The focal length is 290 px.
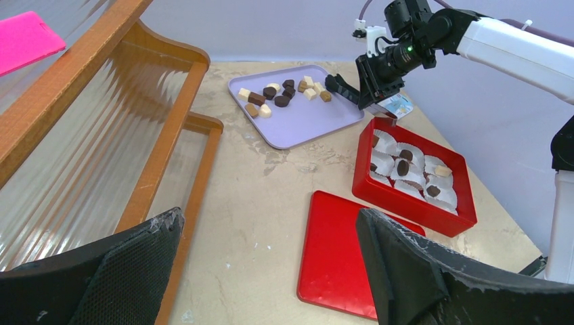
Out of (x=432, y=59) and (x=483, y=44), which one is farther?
(x=432, y=59)

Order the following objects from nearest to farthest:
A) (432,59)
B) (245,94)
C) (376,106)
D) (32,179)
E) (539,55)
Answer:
(539,55) < (32,179) < (432,59) < (245,94) < (376,106)

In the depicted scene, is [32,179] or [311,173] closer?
[32,179]

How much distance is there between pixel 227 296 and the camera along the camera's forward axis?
40.8 cm

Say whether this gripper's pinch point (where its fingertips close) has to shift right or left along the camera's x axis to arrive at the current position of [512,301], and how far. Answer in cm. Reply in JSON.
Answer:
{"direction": "right", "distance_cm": 4.6}

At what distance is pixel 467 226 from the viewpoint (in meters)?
0.570

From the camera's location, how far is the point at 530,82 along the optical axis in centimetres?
39.4

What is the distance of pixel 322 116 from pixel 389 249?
24.32 inches

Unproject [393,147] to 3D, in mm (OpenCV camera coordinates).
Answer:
(245, -44, 696)

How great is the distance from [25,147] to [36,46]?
0.232 feet

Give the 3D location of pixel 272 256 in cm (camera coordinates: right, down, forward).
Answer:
(-3.0, 14.5, 46.4)

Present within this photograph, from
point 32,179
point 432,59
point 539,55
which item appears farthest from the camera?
point 432,59

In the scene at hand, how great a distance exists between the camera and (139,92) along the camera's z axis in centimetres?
48.8

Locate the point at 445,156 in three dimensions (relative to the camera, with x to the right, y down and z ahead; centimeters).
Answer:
(37.8, -2.1, 70.9)

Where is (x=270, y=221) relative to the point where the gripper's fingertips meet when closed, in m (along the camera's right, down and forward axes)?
(-0.028, 0.070, 0.351)

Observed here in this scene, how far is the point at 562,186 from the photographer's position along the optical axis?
1.262 ft

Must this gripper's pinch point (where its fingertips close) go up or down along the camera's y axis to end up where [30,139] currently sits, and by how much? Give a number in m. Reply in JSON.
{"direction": "up", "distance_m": 0.039}

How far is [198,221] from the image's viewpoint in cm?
45.8

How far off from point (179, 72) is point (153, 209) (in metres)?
0.216

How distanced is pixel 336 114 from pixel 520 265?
1.740ft

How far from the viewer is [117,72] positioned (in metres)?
0.453

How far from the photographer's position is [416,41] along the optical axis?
1.619ft

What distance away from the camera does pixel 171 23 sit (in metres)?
0.613

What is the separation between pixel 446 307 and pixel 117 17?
0.292m

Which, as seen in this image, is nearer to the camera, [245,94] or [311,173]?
[311,173]

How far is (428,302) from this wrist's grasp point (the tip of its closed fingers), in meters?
0.084

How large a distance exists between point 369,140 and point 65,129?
552 mm
